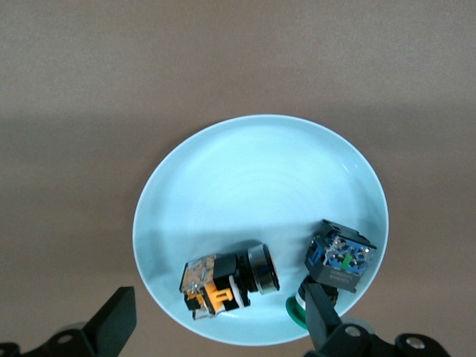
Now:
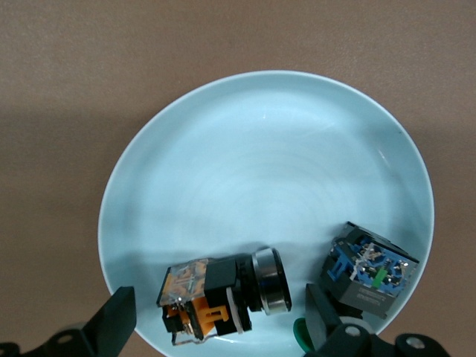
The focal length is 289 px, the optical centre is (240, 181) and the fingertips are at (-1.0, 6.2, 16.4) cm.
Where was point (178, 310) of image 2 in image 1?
[195, 294]
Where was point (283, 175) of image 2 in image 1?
[270, 187]
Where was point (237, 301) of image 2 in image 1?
[238, 285]
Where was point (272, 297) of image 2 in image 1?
[264, 280]
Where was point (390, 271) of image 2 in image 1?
[354, 257]
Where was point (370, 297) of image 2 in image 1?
[340, 277]
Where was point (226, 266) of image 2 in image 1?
[229, 259]
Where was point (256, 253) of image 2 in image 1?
[251, 249]
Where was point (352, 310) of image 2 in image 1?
[328, 288]
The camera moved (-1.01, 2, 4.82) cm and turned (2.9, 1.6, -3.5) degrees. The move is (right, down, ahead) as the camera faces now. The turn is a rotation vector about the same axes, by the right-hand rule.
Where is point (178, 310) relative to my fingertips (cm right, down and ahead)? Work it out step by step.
Match in image 1: (195, 294)
Lens distortion: small
Without the rotation = (195, 294) rotated by (-2.9, -1.6, 3.5) degrees = (178, 309)
Shift in y = 309 − 310 = -1 px, too small to triangulate
Depth ≈ 15.0 cm
Right of the camera = (x − centre x) × depth / focal length = (178 − 240) × 15.0 / 289 = -3.2 cm
Down from the camera = (y − centre y) × depth / focal length = (310 − 181) × 15.0 / 289 = 6.7 cm
From the fingertips = (right, down, depth) − fingertips = (-3.2, 6.7, 15.0) − (-1.0, 6.2, 16.4) = (-2.2, 0.5, -1.4) cm
Between the fingers? maybe
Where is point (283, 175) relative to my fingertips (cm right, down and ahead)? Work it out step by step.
Match in image 1: (270, 187)
Lens distortion: small
Without the rotation = (270, 187) rotated by (-2.9, -1.6, 3.5) degrees = (261, 203)
Shift in y = 203 − 175 = 28 px
Pixels from centre = 203 − 181 = 22 px
Depth = (focal length × move down − pixels from centre × move ahead) / shift = (289 × 2 − 22 × 4.82) / 28 = (578 − 106.04) / 28 = 471.96 / 28 = 16.9 cm
Right of the camera = (x − centre x) × depth / focal length = (283 − 240) × 16.9 / 289 = 2.5 cm
Down from the camera = (y − centre y) × depth / focal length = (175 − 181) × 16.9 / 289 = -0.4 cm
From the fingertips = (right, down, depth) − fingertips = (2.5, -0.4, 16.9) − (-1.0, 6.2, 16.4) = (3.5, -6.6, 0.5) cm
Between the fingers? no
